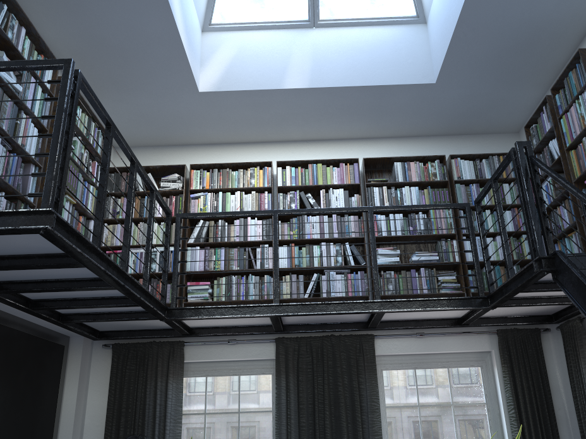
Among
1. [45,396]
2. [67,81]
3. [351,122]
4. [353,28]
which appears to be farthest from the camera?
[351,122]

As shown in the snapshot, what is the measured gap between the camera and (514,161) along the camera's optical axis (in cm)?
386

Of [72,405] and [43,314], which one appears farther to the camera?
[72,405]

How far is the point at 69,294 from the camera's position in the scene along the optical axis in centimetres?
402

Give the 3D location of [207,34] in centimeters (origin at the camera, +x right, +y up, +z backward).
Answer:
(-84, 183, -546)

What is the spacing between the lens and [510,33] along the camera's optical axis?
4525mm

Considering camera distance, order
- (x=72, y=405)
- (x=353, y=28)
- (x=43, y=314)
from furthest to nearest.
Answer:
(x=353, y=28) > (x=72, y=405) > (x=43, y=314)

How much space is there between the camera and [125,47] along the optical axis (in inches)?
181

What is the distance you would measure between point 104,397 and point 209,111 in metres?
2.89

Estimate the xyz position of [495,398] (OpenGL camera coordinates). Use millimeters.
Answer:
(1905, -1688, -5313)

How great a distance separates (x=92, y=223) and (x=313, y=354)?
90.7 inches

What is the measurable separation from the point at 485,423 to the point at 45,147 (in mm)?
4462

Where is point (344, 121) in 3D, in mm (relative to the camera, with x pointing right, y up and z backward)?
(539, 1027, -5803)

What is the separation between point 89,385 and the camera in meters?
5.36

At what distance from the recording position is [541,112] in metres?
4.90

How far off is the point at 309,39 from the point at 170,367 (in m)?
3.40

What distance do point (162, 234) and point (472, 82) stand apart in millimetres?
3329

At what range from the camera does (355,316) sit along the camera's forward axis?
5.16 meters

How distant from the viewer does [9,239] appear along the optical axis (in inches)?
113

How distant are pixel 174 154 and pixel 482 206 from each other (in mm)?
3309

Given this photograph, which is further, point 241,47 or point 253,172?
point 253,172

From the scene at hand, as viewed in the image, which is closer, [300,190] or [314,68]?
[314,68]

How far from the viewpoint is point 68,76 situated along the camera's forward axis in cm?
280
